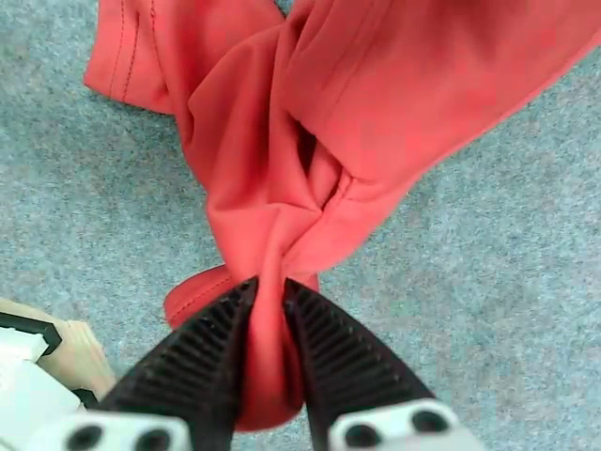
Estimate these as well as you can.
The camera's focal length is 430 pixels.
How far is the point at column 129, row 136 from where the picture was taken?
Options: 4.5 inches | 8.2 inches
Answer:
8.2 inches
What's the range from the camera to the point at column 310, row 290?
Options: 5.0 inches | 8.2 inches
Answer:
5.0 inches
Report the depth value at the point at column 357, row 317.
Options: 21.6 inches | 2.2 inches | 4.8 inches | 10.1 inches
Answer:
10.1 inches
